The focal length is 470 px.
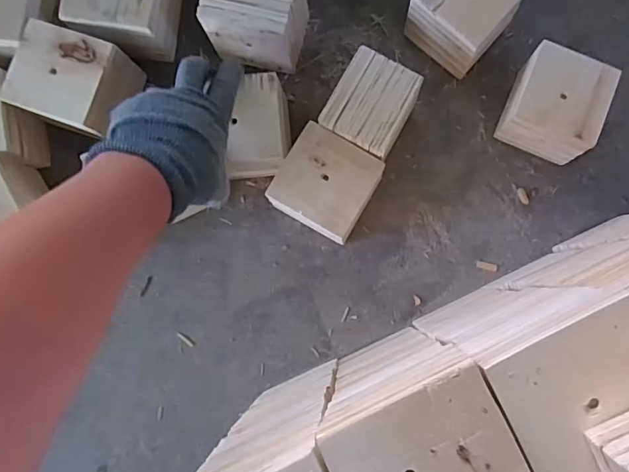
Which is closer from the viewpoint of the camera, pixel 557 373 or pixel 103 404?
pixel 557 373

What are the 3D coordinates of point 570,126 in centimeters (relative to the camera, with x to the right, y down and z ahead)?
(26.7, -11.5, 46.5)

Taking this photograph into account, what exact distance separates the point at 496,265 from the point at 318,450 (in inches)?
14.44

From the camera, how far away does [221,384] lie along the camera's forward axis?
53.0 centimetres

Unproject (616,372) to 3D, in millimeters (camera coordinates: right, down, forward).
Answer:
(158, 72, 229)

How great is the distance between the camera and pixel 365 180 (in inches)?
18.82

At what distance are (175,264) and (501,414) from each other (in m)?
0.42

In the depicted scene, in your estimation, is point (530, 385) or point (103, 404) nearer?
point (530, 385)

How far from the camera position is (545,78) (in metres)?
0.47

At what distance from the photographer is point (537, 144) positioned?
0.52 m

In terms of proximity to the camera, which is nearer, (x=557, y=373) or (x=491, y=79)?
(x=557, y=373)

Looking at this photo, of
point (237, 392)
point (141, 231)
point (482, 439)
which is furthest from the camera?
point (237, 392)

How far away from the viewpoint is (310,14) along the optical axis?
1.915 feet

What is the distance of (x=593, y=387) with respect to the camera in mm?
229

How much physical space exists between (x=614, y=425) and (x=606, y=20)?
0.54m

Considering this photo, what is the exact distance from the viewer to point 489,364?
0.23 m

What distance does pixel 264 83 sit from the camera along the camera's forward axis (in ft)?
1.63

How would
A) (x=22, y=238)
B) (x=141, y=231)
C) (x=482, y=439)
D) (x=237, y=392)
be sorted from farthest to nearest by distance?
(x=237, y=392) > (x=141, y=231) > (x=22, y=238) > (x=482, y=439)

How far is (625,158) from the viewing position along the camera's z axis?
0.53m

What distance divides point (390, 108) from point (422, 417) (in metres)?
0.33

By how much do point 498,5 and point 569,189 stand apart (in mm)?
223

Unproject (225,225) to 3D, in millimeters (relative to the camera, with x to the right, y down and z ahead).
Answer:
(-99, -12, 556)

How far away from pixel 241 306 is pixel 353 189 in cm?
18.6
